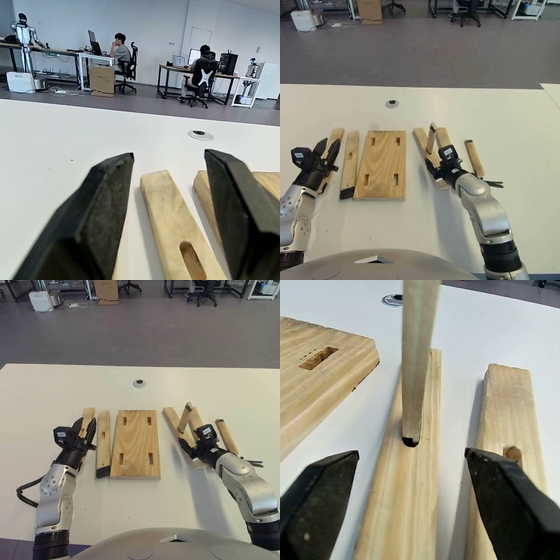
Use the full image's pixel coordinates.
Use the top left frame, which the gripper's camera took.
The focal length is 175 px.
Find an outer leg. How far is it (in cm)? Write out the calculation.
Pixel: (168, 218)
Edge pixels: (155, 243), (195, 222)
Size in the image = sqrt((195 - 155)^2 + (243 - 222)^2) = 45 px
Actual size ≈ 3.9 cm
Depth = focal length * actual size / size in the image = 175 * 3.9 / 45 = 15.2 cm
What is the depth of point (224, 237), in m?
0.073
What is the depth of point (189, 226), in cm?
15.0
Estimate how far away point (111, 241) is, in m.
0.069
